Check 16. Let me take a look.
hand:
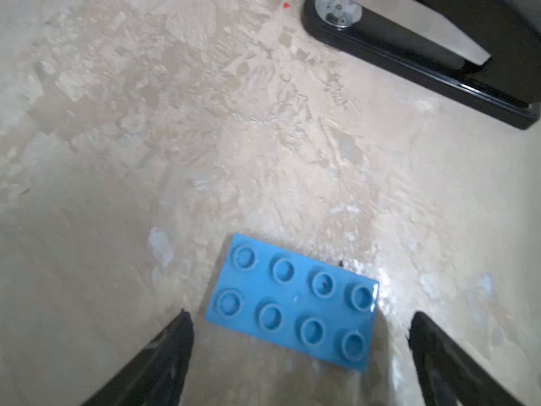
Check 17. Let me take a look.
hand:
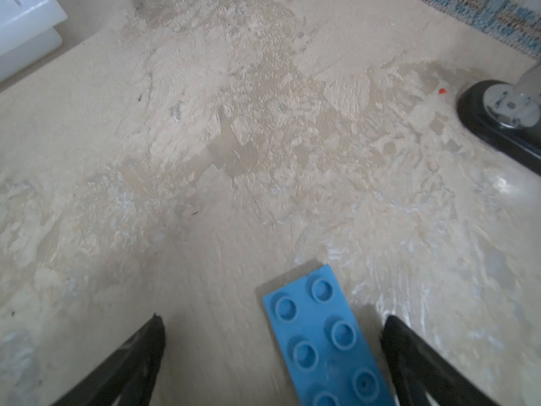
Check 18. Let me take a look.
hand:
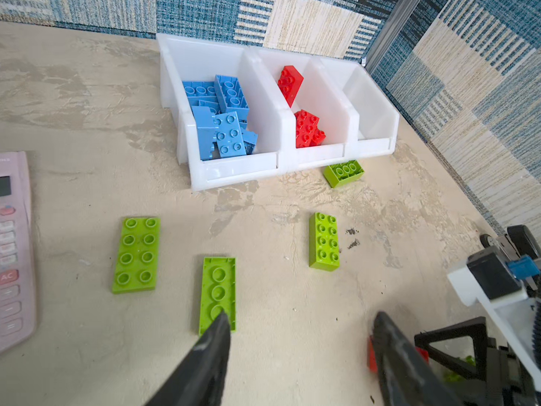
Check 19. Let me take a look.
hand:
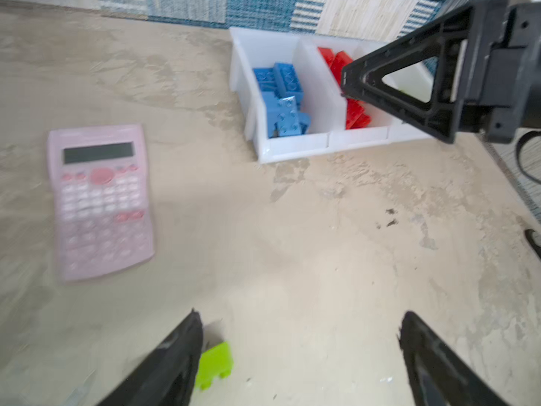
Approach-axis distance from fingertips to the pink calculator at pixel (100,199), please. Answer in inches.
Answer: 6.1 inches.
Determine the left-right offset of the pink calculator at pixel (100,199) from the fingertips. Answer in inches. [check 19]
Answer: 7.8 inches to the left.
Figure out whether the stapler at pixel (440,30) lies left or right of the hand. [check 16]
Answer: Right.
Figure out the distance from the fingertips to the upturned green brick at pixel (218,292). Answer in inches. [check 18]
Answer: 6.8 inches.
